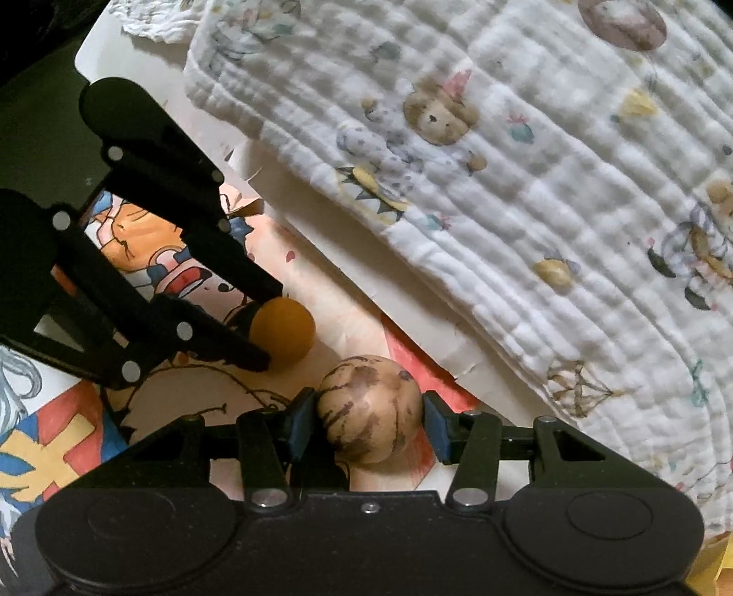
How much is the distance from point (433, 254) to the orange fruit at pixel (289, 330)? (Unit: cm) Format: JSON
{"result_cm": 7.4}
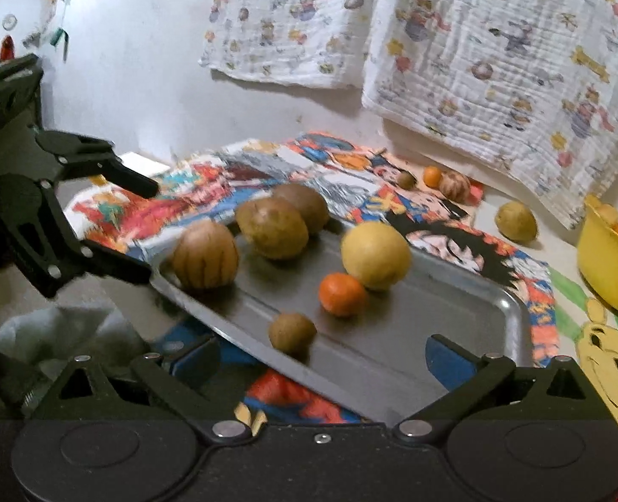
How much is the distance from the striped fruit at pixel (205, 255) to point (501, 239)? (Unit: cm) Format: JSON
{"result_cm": 39.3}
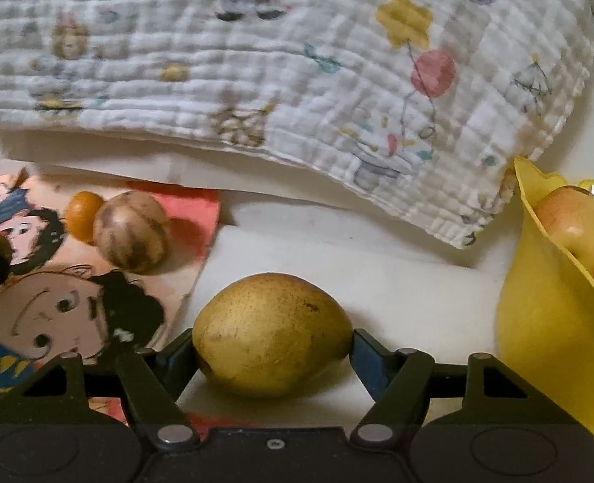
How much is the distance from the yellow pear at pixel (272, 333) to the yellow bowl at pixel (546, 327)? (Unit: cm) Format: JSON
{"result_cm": 12.1}
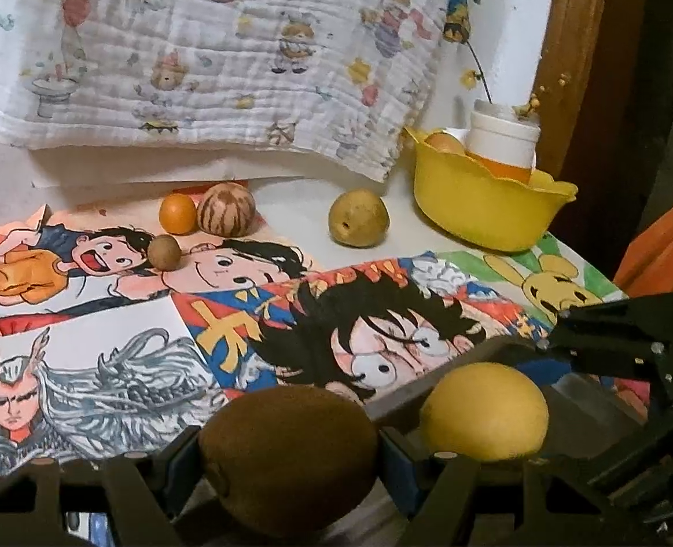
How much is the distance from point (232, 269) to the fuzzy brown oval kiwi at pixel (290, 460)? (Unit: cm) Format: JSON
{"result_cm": 22.7}
